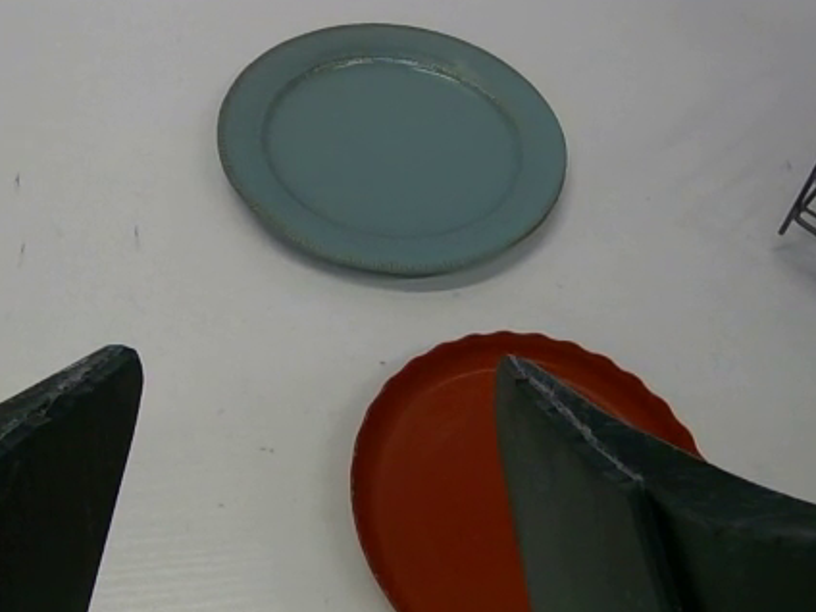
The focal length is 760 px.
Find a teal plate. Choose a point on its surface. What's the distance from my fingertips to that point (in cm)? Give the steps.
Where the fingertips would meet: at (311, 371), depth ≈ 14.9 cm
Teal plate: at (391, 149), depth ≈ 48.1 cm
Forward = object depth - fingertip depth = 48.1 - 14.9 = 33.2 cm
Right of the fingertips ≈ 3.7 cm
Down from the fingertips ≈ -10.4 cm
Straight-line distance = sqrt(forward^2 + right^2 + down^2) = sqrt(33.2^2 + 3.7^2 + (-10.4)^2) = 35.0 cm
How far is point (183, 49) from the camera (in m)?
0.537
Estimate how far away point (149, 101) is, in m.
0.503
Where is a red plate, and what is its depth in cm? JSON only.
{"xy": [430, 505], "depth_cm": 35.2}
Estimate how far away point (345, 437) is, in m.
0.371
